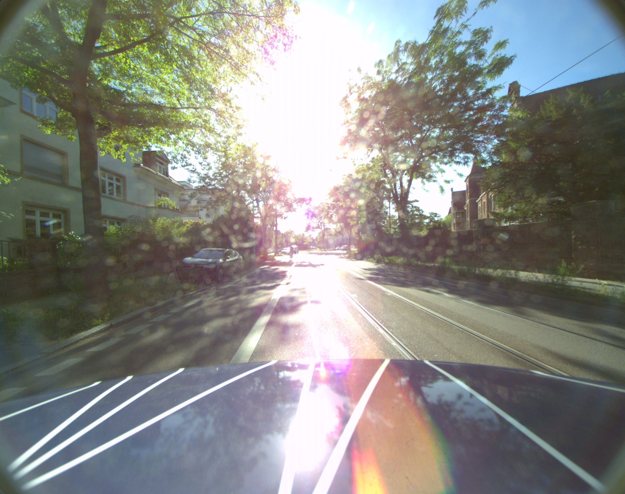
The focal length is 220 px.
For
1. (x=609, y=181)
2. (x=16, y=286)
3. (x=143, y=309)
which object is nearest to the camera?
(x=143, y=309)

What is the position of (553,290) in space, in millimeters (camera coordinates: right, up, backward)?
(6804, -1163, -6217)

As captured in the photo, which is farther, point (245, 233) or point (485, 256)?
point (245, 233)

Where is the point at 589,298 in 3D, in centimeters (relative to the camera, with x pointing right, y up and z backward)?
(734, -129, -583)

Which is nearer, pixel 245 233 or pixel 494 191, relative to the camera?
pixel 494 191

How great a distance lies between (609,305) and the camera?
5186 millimetres

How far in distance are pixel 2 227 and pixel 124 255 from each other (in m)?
5.03

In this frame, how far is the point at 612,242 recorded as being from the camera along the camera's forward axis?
24.2 feet

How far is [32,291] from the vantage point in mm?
6655

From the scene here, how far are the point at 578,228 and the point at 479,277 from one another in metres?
3.77

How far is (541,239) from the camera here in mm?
9554

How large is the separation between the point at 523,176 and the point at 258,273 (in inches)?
682

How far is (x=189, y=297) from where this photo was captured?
7.75 meters

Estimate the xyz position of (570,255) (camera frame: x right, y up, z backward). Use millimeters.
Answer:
(10002, -246, -8539)

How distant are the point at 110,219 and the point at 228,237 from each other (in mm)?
14380

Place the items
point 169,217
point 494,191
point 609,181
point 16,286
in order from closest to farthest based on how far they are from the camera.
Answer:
point 16,286 < point 609,181 < point 494,191 < point 169,217

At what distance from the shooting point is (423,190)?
18.6 metres

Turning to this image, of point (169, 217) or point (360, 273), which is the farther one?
point (169, 217)

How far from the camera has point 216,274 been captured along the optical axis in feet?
33.0

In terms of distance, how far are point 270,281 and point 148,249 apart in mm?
7770

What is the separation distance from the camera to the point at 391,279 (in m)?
11.2

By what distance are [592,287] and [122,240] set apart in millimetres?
18726

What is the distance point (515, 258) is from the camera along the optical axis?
10.8 meters
